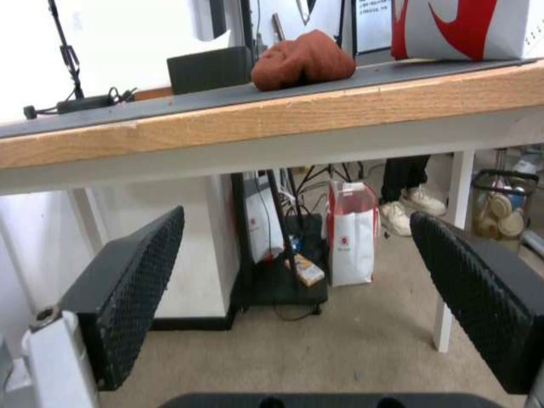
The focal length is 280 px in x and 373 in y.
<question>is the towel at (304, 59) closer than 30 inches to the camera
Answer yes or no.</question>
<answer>Yes</answer>
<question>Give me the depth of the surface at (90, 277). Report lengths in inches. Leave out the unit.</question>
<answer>3.1</answer>
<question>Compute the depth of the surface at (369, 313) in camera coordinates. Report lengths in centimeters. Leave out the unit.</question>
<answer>114.6</answer>
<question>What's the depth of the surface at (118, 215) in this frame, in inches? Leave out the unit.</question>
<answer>42.7</answer>
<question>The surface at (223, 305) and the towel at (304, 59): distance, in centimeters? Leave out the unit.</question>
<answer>98.1</answer>
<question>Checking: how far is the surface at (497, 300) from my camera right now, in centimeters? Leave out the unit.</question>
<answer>7.6</answer>
